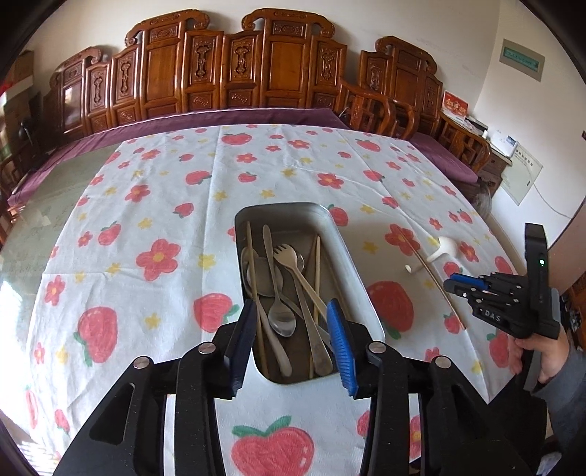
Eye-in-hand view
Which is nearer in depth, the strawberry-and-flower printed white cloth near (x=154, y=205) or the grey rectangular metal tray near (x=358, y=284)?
Closer: the grey rectangular metal tray

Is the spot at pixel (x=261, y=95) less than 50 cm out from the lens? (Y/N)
N

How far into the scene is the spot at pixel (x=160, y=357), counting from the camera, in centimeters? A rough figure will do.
The depth is 19 cm.

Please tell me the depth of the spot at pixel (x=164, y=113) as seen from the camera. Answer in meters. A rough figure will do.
Roughly 0.95 m.

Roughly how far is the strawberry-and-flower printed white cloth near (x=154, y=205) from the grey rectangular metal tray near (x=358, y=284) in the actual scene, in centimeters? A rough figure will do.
approx 35 cm

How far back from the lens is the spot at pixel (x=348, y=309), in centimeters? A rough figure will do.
Roughly 26 cm from the viewpoint.

